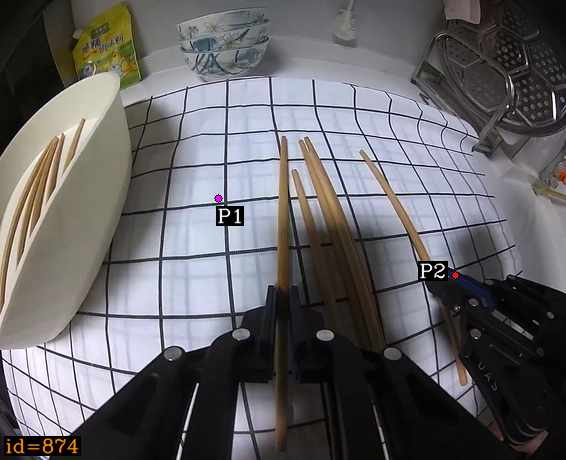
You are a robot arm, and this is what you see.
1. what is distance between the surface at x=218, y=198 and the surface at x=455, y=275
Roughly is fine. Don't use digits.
one hundred eighty-one millimetres
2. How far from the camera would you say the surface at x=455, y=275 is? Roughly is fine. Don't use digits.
one hundred seventeen millimetres
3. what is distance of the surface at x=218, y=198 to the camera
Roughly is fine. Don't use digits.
one hundred fifty-four millimetres
